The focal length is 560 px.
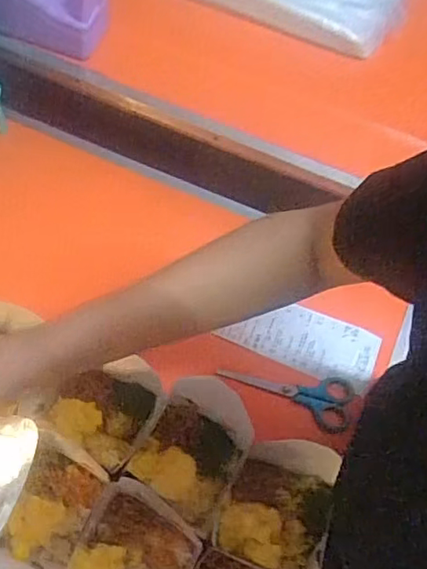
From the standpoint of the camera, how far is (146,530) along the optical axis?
52.4cm

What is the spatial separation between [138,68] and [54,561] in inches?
24.42

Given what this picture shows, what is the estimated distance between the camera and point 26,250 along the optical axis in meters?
0.70

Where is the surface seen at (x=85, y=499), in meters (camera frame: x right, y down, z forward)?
(-0.128, 0.216, 0.525)

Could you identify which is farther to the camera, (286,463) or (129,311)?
(286,463)

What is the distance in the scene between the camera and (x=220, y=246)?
44.1 centimetres

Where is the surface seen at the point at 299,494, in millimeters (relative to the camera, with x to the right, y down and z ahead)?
(84, 212, 555)

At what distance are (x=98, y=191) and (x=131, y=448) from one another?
0.34 m

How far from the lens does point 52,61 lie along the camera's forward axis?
0.68 meters

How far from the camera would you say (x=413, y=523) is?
441mm

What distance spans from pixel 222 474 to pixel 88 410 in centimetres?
15.3

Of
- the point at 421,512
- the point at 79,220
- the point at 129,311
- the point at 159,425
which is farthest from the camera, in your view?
the point at 79,220

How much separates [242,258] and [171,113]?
0.32 m

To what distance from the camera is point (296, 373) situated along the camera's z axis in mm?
667

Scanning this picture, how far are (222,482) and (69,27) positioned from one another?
541 mm

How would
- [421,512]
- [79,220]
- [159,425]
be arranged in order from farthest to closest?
[79,220], [159,425], [421,512]

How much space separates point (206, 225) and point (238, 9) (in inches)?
10.63

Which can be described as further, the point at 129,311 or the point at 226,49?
the point at 226,49

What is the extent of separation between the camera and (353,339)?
69.9 cm

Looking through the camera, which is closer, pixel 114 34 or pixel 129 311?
pixel 129 311

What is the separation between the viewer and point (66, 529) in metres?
0.51

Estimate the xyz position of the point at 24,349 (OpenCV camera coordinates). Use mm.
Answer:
(-130, 45, 365)

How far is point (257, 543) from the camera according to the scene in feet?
1.71
